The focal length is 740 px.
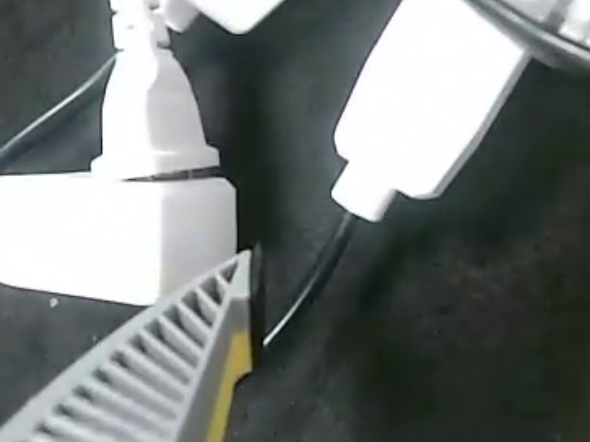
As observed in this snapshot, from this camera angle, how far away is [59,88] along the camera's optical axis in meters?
0.17

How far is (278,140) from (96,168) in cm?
3.8

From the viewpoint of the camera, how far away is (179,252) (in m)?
0.13

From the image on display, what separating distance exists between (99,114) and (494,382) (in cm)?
9.9

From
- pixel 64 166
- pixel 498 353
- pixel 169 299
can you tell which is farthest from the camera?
pixel 64 166

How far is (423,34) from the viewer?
4.51 inches

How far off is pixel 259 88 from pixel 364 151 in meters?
0.04

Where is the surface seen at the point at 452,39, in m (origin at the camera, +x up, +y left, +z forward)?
(0.028, -0.025, 0.113)

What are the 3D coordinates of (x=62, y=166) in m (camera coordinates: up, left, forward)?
(0.012, 0.052, 0.166)

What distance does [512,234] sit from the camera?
13.4 cm

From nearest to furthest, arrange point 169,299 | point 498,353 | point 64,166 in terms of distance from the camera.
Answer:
point 169,299 < point 498,353 < point 64,166

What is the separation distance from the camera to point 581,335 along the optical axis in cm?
13.0

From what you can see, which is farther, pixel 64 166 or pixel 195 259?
pixel 64 166

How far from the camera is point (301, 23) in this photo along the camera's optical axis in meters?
0.15

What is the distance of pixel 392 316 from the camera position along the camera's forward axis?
14.0cm

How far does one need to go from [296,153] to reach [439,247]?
34 millimetres

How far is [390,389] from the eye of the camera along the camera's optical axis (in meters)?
0.14

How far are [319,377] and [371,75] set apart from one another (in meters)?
0.06

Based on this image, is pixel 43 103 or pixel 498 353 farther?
pixel 43 103

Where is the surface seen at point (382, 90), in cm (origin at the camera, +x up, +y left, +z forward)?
(2.1, -1.4, 11.8)

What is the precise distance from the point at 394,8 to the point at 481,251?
0.165ft

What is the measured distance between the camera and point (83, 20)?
0.17m
